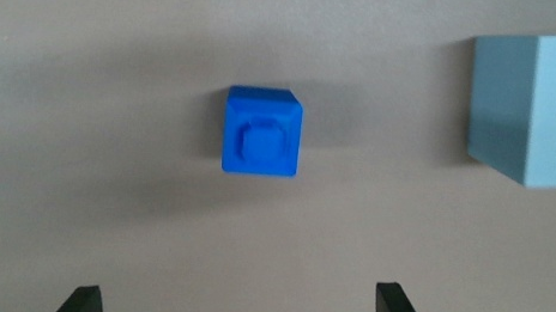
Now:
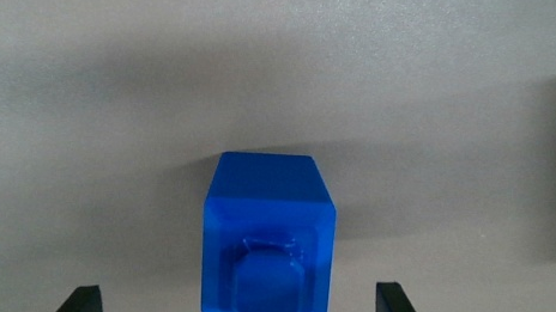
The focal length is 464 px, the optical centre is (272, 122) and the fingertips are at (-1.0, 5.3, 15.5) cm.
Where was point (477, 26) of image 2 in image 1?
[399, 7]
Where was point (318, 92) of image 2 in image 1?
[295, 48]
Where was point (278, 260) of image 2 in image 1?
[270, 131]
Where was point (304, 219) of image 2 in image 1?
[284, 111]
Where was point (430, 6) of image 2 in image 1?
out of view
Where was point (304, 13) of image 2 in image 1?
out of view
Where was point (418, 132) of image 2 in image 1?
[360, 76]
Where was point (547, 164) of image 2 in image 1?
[443, 99]
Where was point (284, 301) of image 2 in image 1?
[272, 156]
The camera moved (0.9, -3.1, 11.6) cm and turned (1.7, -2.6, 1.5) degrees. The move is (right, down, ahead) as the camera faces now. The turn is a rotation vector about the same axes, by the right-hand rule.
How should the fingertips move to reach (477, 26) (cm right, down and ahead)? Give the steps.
In image 1: (399, 7)
Lens distortion: small
Without the rotation = (399, 7) rotated by (-1.7, 2.6, -1.5) degrees = (418, 17)
Parallax in x = 418 - 477 = -59 px
Pixels from centre = 418 - 272 = 146 px
Depth = (focal length * move right - pixels from centre * move ahead) / parallax = (464 * 0.9 - 146 * 11.6) / (-59) = (417.6 - 1693.6) / (-59) = -1276 / (-59) = 21.6 cm
Right of the camera = (x - centre x) * depth / focal length = (477 - 272) * 21.6 / 464 = 9.5 cm
Down from the camera = (y - centre y) * depth / focal length = (26 - 122) * 21.6 / 464 = -4.5 cm
From the fingertips = (right, down, depth) - fingertips = (9.5, -4.5, 21.6) - (-1.0, 5.3, 15.5) = (10.5, -9.8, 6.1) cm
Would closing now pinch that exact spot? no
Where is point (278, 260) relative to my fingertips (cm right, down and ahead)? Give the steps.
In image 1: (270, 131)
Lens distortion: small
Without the rotation = (270, 131) rotated by (-1.7, 2.6, -1.5) degrees = (291, 145)
Parallax in y = 145 - 260 = -115 px
Pixels from centre = 145 - 122 = 23 px
Depth = (focal length * move down - pixels from centre * move ahead) / parallax = (464 * (-3.1) - 23 * 11.6) / (-115) = (-1438.4 - 266.8) / (-115) = -1705.2 / (-115) = 14.8 cm
Right of the camera = (x - centre x) * depth / focal length = (278 - 272) * 14.8 / 464 = 0.2 cm
Down from the camera = (y - centre y) * depth / focal length = (260 - 122) * 14.8 / 464 = 4.4 cm
From the fingertips = (right, down, depth) - fingertips = (0.2, 4.4, 14.8) - (-1.0, 5.3, 15.5) = (1.2, -0.9, -0.7) cm
Would closing now pinch that exact spot? yes
